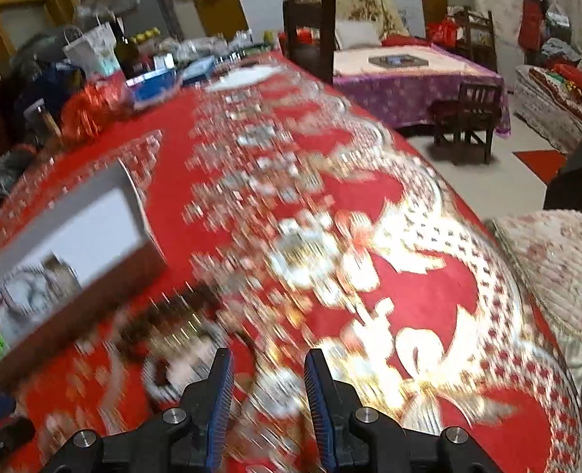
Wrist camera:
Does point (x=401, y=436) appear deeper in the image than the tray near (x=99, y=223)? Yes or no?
No.

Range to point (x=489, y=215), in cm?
120.7 cm.

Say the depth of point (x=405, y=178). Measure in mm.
251 mm.

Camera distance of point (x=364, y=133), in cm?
32.0 cm.

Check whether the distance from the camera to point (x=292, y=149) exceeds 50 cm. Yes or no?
No.

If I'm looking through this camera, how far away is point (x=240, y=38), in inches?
37.5 in.

